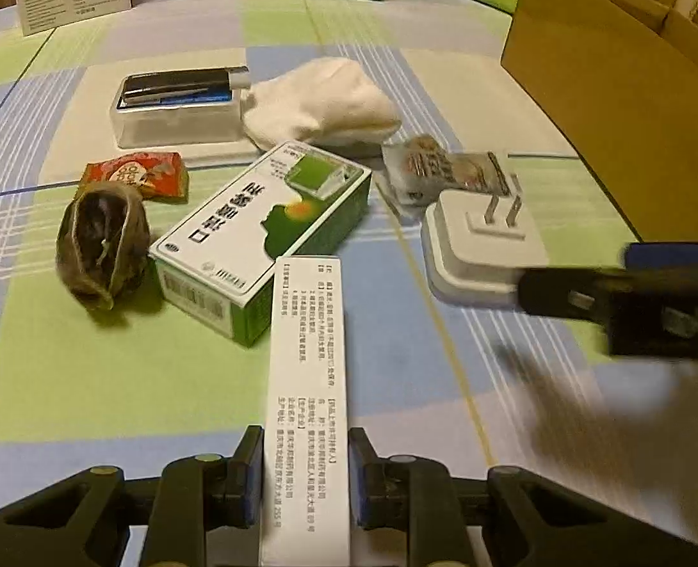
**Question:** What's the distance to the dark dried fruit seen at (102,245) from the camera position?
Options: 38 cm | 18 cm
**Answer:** 18 cm

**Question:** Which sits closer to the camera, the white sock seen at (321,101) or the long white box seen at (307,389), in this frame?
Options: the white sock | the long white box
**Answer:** the long white box

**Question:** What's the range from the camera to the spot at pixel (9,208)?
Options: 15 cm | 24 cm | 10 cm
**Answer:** 24 cm

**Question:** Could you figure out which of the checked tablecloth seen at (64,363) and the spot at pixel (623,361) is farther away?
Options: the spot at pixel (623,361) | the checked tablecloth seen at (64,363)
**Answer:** the spot at pixel (623,361)

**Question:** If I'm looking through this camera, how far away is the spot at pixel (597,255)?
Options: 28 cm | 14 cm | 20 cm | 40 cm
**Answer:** 28 cm

